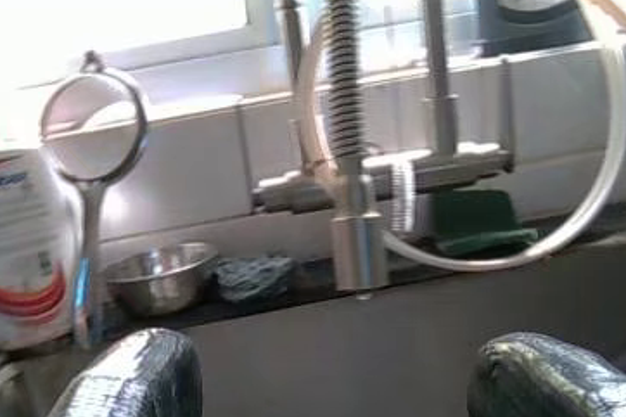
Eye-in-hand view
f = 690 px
width of the bowl @ <158, 282> in scene - 7.0 centimeters.
3D distance between the bottle @ <0, 210> and the bowl @ <158, 282> - 11.1 centimeters.
